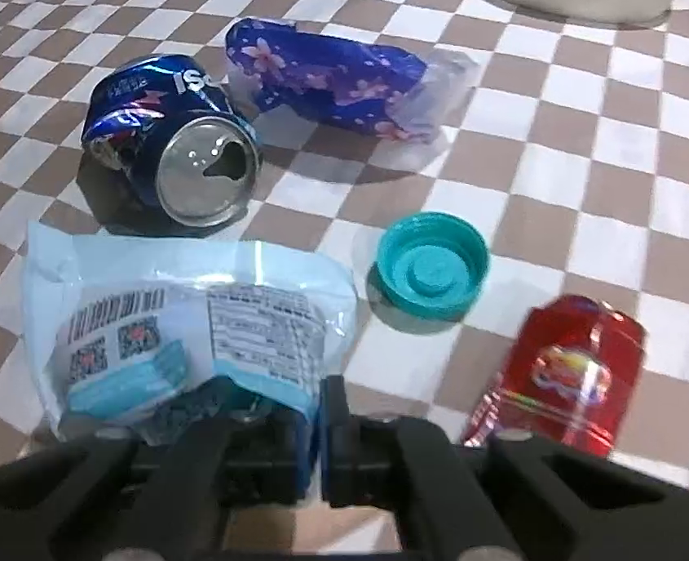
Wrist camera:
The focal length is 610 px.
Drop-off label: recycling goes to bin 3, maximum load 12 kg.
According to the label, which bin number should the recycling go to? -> The recycling should go to bin 3.
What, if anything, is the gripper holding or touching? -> A light blue plastic wrapper
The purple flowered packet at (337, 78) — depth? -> Approximately 28.2 centimeters.
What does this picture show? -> A dark gripper reaches over a checkered surface scattered with wrappers, a dented can and a bottle cap.
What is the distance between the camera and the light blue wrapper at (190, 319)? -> Approximately 12.3 centimeters.
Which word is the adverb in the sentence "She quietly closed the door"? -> The adverb is "quietly".
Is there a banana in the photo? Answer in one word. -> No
